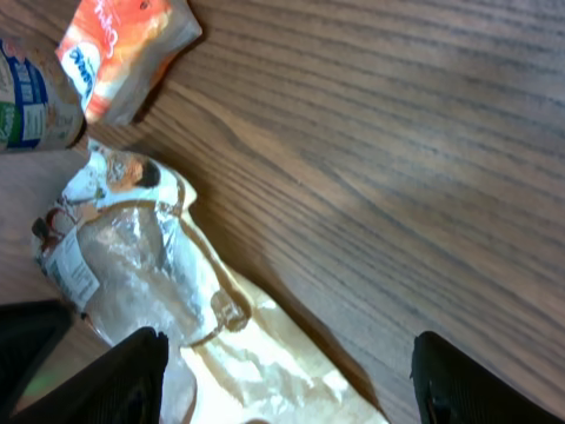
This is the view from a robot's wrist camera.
The horizontal and vertical correction to target the jar is 15 centimeters left and 4 centimeters up.
The jar appears at a camera distance of 19 centimeters.
